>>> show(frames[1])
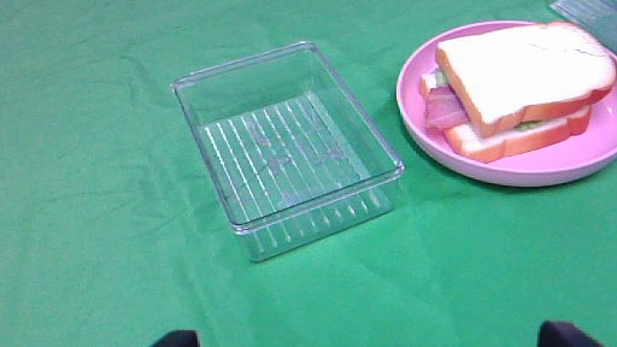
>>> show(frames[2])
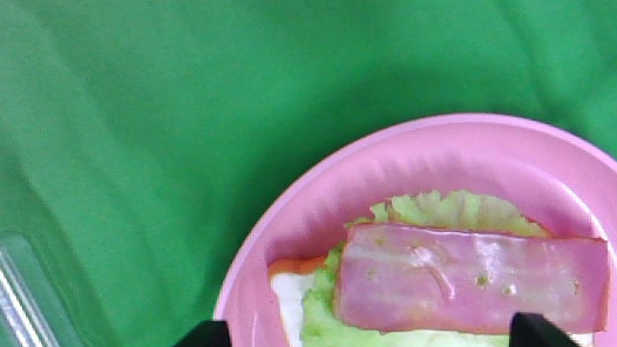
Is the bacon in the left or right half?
Right.
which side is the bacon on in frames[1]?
Right.
